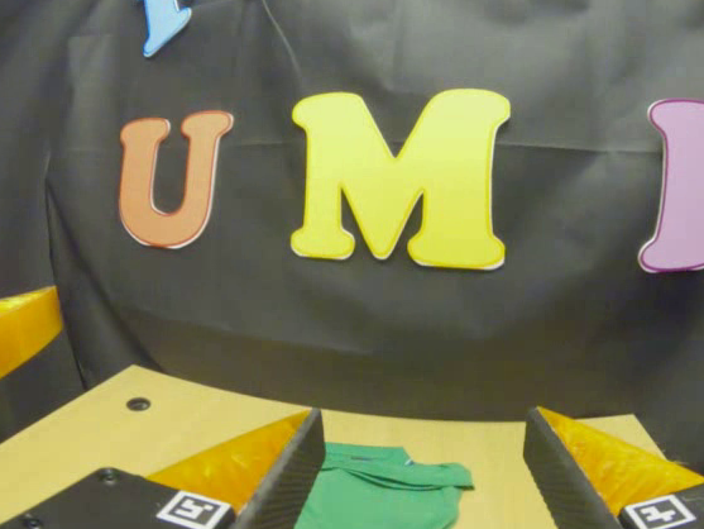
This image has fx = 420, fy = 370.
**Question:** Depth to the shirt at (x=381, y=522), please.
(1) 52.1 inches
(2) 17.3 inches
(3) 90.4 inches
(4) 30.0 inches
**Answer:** 2

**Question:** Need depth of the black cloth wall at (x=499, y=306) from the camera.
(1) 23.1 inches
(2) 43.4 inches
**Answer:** 1

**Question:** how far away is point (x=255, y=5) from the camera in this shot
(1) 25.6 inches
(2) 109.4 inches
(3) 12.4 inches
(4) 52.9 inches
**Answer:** 1

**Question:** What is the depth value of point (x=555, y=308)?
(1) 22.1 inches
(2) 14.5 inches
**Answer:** 1

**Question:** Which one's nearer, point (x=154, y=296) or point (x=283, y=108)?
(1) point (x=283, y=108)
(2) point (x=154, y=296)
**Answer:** 1

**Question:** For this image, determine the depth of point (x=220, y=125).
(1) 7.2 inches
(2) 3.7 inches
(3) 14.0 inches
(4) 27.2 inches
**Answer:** 4

